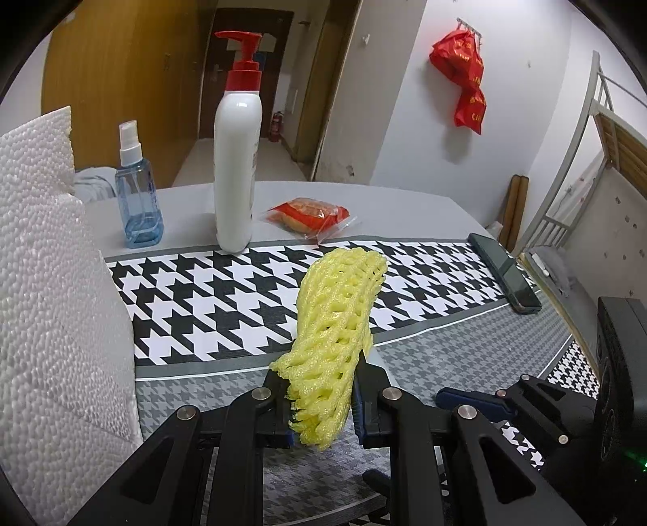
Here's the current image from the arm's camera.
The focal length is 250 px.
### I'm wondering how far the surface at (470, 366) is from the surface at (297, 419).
roughly 186 mm

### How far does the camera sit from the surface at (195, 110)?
It's roughly 2271 mm from the lens.

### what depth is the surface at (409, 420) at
About 66 mm.

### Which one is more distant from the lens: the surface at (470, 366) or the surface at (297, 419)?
The more distant is the surface at (470, 366).

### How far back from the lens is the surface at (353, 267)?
It's roughly 121 mm from the lens.

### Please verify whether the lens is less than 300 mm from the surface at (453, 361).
Yes.

